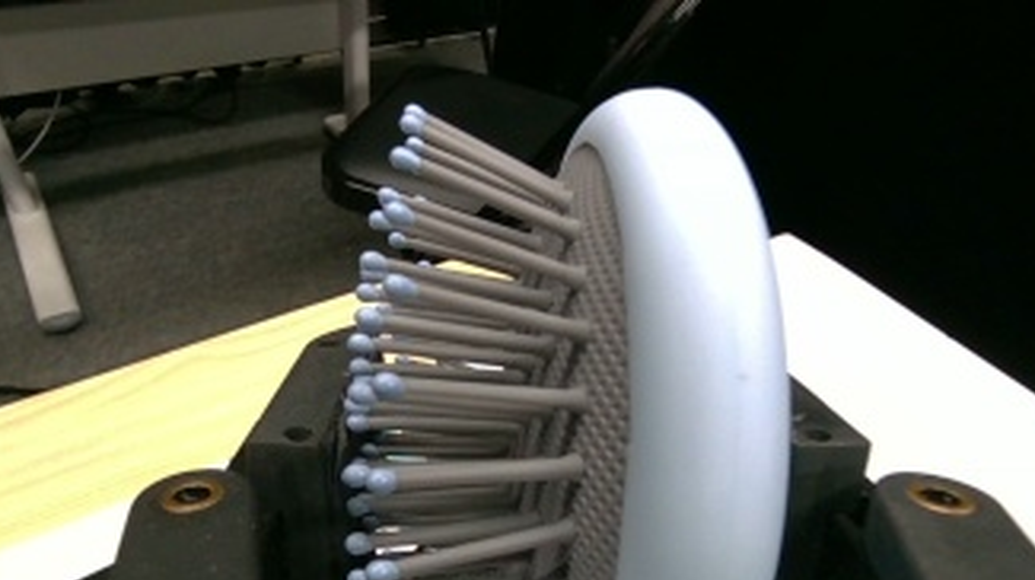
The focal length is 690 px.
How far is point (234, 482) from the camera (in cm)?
7.7
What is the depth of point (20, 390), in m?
1.103
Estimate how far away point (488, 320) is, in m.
0.087
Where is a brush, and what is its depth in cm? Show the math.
Pixel: (565, 476)
Edges: (348, 427), (788, 427)
Apparent size = 788 - 348 = 440 px
Actual size: about 5.0 cm
Distance from the camera = focal length * actual size / apparent size = 690 * 5.0 / 440 = 7.8 cm
